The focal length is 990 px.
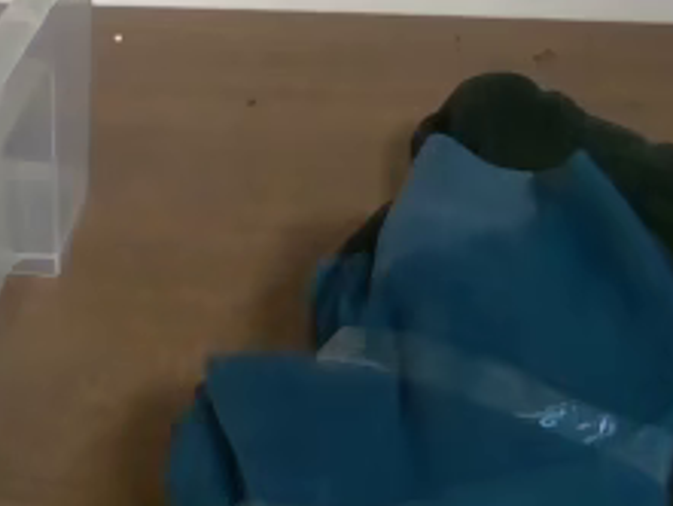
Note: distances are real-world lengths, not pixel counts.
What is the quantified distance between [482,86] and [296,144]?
10.3 cm

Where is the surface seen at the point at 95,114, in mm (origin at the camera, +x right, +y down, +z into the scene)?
(-122, -70, 493)

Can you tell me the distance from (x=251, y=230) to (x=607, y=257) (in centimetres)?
16.3

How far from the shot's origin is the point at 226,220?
42.5cm

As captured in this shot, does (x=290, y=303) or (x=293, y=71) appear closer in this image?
(x=290, y=303)

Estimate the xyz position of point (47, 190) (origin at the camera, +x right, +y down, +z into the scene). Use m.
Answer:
(-0.109, -0.023, 0.364)

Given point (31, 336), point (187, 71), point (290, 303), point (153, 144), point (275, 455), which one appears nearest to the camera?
point (275, 455)

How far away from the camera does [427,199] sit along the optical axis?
1.042 feet

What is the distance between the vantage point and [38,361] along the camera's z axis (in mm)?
347

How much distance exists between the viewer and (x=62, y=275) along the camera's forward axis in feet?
1.27

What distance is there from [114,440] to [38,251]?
97 millimetres

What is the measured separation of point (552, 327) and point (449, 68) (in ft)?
0.99

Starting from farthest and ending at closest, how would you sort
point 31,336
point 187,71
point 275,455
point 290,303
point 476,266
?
point 187,71, point 290,303, point 31,336, point 476,266, point 275,455

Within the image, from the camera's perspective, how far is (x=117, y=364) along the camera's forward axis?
1.147 ft

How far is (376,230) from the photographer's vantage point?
337 mm

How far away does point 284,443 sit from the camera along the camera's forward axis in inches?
9.55

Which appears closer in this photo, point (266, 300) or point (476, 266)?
point (476, 266)

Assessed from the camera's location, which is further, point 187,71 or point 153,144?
point 187,71

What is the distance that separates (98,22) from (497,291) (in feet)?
1.24

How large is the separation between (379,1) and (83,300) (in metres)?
0.31

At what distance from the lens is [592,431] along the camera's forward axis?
255mm

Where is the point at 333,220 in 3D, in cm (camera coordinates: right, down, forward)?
(-0.3, -1.4, 43.1)

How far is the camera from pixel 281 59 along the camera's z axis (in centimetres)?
55.5
